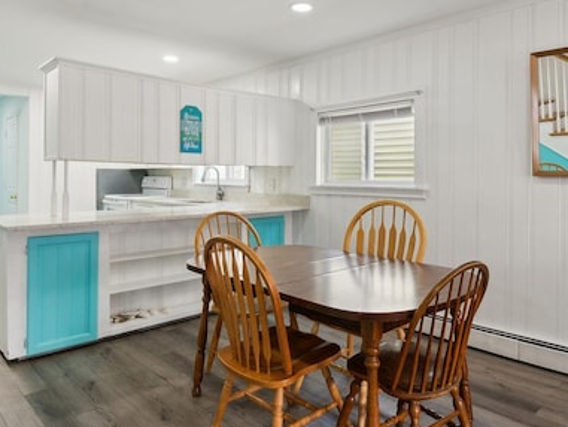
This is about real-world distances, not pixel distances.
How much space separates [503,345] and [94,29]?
12.5 feet

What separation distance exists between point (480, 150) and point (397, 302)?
5.88ft

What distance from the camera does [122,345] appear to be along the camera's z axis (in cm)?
325

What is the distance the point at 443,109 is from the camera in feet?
10.5

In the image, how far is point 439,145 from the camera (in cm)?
324

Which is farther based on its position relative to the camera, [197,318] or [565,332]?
[197,318]

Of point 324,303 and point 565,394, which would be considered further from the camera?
point 565,394

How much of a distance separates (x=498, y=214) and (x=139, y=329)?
2716 millimetres

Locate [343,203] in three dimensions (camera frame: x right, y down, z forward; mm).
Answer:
(537, -96, 3993)

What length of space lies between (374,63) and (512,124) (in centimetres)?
128

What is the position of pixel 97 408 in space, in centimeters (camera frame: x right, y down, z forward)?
(-93, 97, 238)

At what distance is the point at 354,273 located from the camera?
2151 mm

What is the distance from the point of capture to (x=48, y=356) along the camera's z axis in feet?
10.0

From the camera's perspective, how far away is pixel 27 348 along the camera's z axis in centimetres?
298

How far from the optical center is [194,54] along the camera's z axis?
14.2 feet

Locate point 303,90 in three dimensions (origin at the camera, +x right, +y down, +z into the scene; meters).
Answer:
(0.20, -1.22, 4.37)

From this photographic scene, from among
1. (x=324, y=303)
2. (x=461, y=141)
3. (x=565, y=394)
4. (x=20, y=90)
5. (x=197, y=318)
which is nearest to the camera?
(x=324, y=303)

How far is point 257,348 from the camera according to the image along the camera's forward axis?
1.76m

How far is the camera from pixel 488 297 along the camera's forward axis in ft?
10.0

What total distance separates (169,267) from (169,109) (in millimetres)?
1300

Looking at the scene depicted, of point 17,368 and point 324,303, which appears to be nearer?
point 324,303

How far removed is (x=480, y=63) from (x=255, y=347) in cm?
244

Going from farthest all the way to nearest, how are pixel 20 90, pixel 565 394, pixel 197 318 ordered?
pixel 20 90 → pixel 197 318 → pixel 565 394
